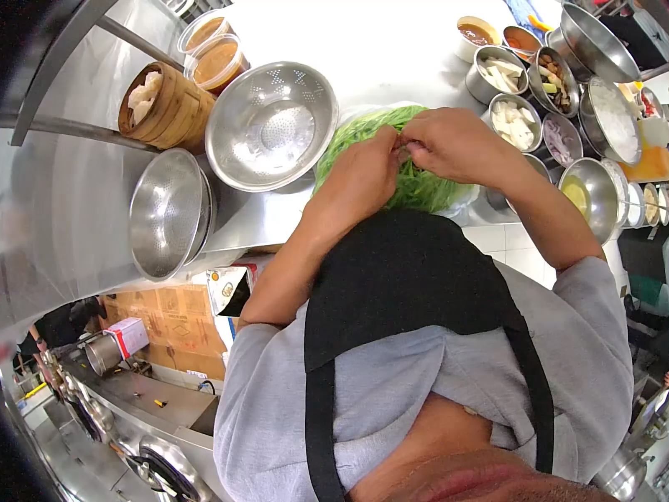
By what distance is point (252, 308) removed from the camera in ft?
1.090

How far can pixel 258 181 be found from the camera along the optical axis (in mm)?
464

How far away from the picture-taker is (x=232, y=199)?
0.500 meters

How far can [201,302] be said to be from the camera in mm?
1547

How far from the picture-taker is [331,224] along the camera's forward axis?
259mm

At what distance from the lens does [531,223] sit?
23.1cm

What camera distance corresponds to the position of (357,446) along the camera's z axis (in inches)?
5.06

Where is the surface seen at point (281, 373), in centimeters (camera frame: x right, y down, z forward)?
(-4.9, 10.6, 20.4)

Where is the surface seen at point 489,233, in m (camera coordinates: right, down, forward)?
(0.894, -0.106, 1.290)

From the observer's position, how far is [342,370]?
183 mm

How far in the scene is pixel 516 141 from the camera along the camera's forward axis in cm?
35.2
